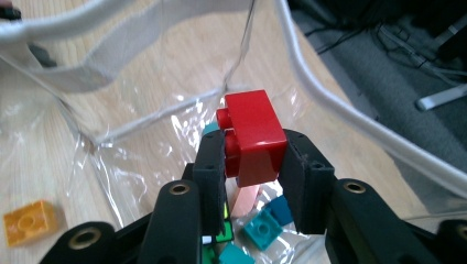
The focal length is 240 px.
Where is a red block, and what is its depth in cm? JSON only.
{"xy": [247, 120], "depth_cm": 9.9}
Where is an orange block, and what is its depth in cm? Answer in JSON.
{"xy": [30, 222], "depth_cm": 22.6}
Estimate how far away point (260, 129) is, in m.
0.096
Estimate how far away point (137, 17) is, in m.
0.166
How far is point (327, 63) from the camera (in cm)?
133.1
